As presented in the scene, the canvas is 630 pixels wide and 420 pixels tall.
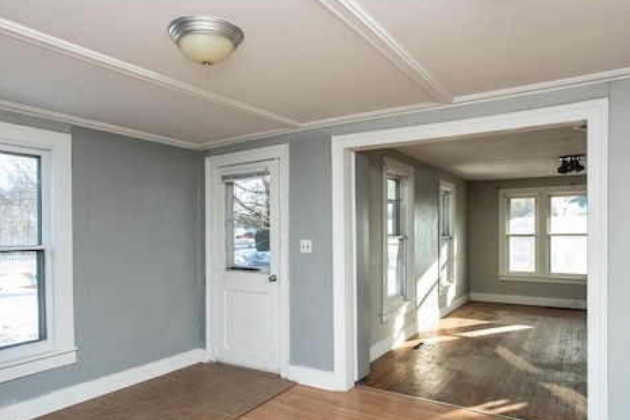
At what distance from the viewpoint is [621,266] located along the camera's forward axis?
2.68 metres

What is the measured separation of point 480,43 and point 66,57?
6.84ft

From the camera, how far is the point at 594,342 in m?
2.71

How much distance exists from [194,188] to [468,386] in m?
3.20

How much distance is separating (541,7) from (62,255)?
3417mm

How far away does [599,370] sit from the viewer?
8.83 ft

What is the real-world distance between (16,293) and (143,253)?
1073mm

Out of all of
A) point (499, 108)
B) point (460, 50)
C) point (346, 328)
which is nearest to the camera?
point (460, 50)

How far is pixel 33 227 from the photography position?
3.24 meters

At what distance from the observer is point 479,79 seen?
278 centimetres

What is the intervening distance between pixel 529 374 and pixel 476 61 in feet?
9.88

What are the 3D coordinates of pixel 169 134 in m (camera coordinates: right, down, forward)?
(-1.32, -0.68, 4.01)

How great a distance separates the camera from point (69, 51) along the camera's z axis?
2179 mm

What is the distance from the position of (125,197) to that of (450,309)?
5401 millimetres

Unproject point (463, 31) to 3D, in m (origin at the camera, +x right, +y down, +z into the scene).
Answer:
(0.68, -0.82, 2.14)

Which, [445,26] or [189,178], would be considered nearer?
[445,26]

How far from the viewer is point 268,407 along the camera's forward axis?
332 centimetres

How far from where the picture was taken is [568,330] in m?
5.86

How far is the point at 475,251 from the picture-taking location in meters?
8.40

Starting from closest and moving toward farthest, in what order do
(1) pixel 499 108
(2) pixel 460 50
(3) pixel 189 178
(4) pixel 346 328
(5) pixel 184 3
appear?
1. (5) pixel 184 3
2. (2) pixel 460 50
3. (1) pixel 499 108
4. (4) pixel 346 328
5. (3) pixel 189 178

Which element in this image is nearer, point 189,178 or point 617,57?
point 617,57

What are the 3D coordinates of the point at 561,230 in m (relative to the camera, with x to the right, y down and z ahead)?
(4.25, 0.37, 7.76)

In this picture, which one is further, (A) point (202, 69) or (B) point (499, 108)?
(B) point (499, 108)
